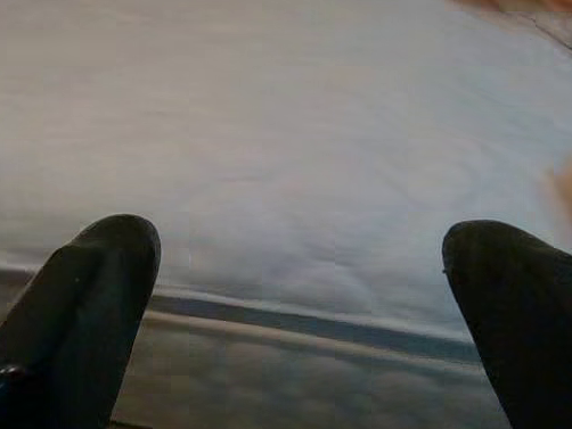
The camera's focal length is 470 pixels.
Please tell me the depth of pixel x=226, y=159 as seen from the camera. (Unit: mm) Approximately 442 mm
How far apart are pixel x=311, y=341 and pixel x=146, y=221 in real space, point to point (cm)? Approximately 31.9 cm
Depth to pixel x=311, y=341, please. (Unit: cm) Approximately 39.8 cm
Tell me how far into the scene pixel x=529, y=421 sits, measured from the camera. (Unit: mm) Approximately 76 mm
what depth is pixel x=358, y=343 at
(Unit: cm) Approximately 39.5 cm
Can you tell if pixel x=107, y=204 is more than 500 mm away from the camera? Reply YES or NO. NO
